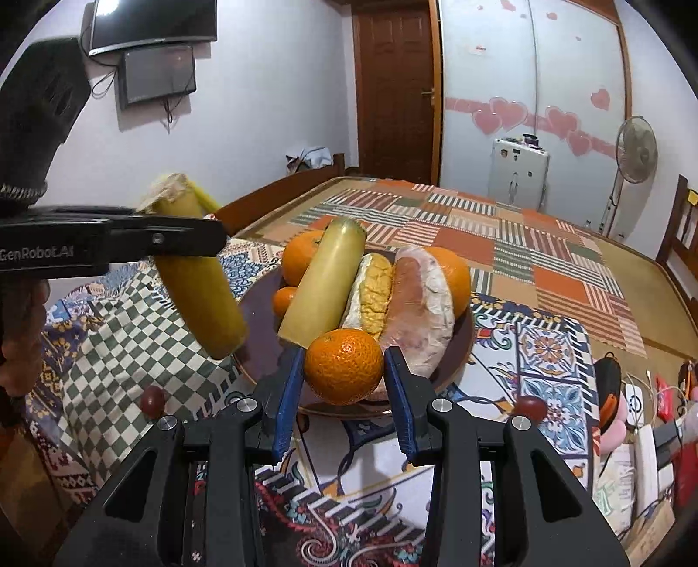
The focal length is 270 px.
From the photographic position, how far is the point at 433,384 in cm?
14.9

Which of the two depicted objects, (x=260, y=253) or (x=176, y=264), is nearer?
(x=176, y=264)

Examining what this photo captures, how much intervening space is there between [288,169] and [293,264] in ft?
6.154

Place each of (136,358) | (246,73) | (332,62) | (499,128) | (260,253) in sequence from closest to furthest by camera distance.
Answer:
(136,358)
(260,253)
(246,73)
(499,128)
(332,62)

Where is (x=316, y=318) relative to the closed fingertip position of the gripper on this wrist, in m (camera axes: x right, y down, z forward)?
(-0.017, -0.018, 0.043)

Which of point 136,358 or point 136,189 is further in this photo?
point 136,189

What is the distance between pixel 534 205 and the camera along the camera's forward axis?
4.121ft

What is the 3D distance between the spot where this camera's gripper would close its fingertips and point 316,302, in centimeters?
5.8

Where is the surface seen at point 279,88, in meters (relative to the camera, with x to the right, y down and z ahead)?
(-0.429, -1.418, 1.480)

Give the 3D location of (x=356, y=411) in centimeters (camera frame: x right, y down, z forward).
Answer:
(0.9, 6.8, 13.9)

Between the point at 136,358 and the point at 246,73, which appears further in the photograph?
the point at 246,73

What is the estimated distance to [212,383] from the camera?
0.600 feet

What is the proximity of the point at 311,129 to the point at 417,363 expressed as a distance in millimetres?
2297

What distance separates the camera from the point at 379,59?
1.880 meters

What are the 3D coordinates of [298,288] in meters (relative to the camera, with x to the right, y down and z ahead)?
(-0.029, -0.001, 0.187)

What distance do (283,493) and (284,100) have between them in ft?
6.895

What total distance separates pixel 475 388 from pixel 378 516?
0.112 meters

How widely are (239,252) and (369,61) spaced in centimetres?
272.2

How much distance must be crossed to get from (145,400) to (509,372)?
10.95 inches

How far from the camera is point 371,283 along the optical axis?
0.578 feet

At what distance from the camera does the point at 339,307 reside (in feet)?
0.598

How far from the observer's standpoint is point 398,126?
2.238 m

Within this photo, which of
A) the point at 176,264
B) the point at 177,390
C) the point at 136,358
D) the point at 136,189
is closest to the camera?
the point at 176,264

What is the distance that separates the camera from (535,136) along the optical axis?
3.715 feet

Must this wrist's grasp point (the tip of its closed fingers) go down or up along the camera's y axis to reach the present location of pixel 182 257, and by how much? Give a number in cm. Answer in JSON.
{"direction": "up", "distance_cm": 5.2}

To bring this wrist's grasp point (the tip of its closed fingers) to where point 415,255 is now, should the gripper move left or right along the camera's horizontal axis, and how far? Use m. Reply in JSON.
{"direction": "right", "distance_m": 0.047}

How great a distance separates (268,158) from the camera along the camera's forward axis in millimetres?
1658
